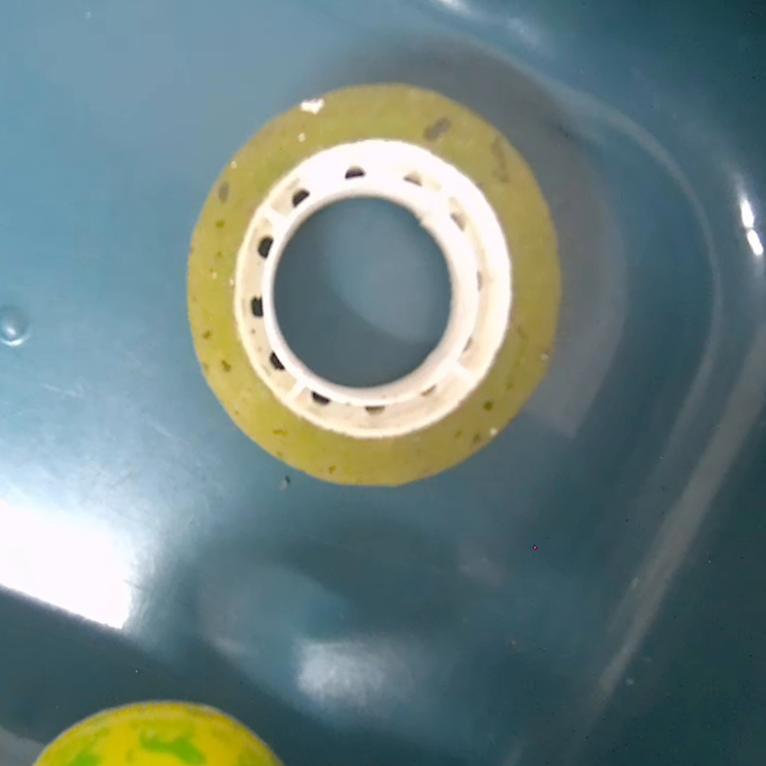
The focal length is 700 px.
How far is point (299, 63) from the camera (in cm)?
11.0
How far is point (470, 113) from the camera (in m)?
0.109
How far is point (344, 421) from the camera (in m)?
0.119
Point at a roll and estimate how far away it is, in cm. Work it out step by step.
Position in the image: (392, 143)
Opposite edges: (189, 285), (560, 285)
Span in the image = 560 − 189 = 371 px
Physical span ≈ 6.0 cm
Distance = focal length × physical span ÷ span in the image = 700 × 6.0 ÷ 371 = 11.3 cm
